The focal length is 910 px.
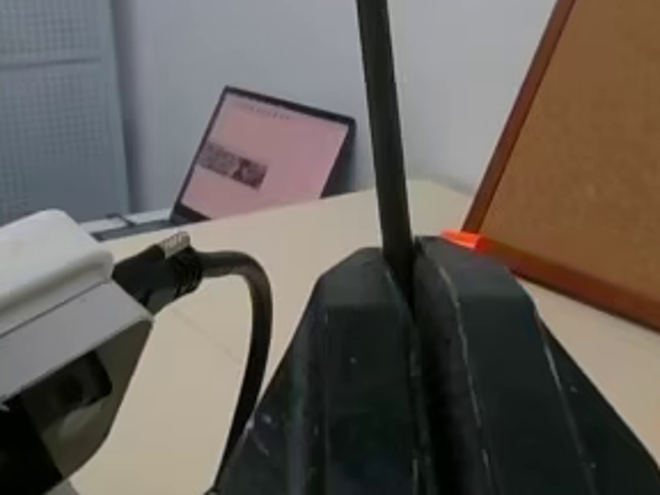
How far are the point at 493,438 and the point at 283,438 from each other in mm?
16

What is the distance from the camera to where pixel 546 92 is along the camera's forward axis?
75.1cm

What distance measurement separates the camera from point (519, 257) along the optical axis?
72.4 centimetres

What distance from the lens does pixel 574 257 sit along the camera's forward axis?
2.267ft

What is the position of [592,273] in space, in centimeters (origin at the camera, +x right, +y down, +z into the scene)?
(19.3, 1.9, 67.4)

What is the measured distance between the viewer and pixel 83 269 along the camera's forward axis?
0.484 feet

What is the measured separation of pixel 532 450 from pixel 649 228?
0.625m

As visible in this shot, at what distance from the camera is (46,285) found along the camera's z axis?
14.1 cm

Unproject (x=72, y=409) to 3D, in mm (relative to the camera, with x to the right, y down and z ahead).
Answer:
(-44, 27, 153)

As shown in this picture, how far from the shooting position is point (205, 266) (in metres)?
0.193

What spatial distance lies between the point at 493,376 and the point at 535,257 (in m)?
0.666

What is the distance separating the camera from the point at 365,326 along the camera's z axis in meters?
0.077

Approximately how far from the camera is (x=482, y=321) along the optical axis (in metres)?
0.077

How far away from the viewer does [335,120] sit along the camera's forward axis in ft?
3.711

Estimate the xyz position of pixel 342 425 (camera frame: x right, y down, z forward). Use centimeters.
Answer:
(0.1, 1.3, 6.6)
